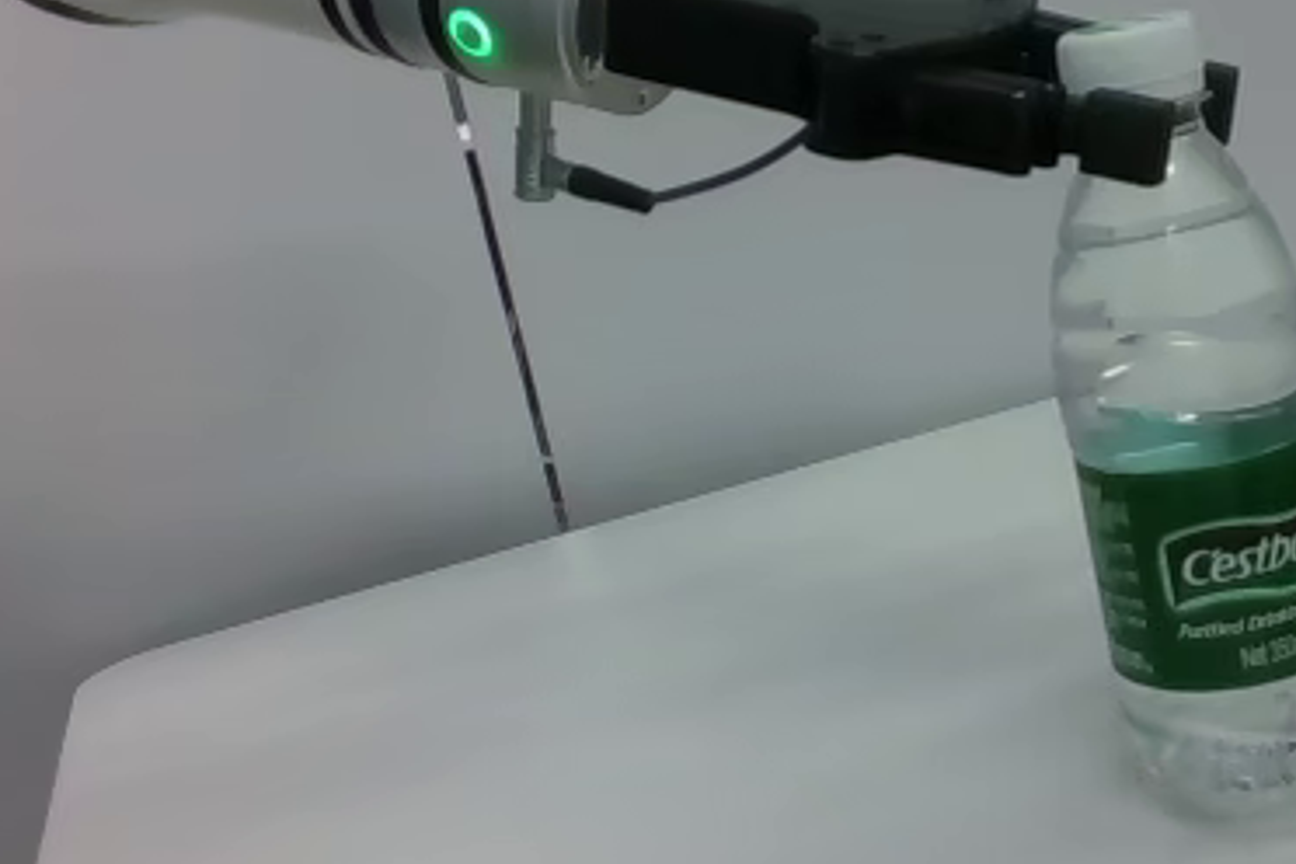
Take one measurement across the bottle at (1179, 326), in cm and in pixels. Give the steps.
True span: about 18.1 cm
Opposite edges: (1133, 24), (1255, 812)
Span in pixels = sqrt((1255 - 1133)^2 + (812 - 24)^2) = 797 px
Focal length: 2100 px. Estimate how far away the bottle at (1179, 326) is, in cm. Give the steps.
Distance from the camera = focal length * true span / span in pixels = 2100 * 18.1 / 797 = 47.7 cm
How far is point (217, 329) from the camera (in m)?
0.83
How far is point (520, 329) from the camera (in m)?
0.87
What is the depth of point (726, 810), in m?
0.57
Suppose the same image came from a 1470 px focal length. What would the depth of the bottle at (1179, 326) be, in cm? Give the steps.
Distance from the camera = focal length * true span / span in pixels = 1470 * 18.1 / 797 = 33.4 cm
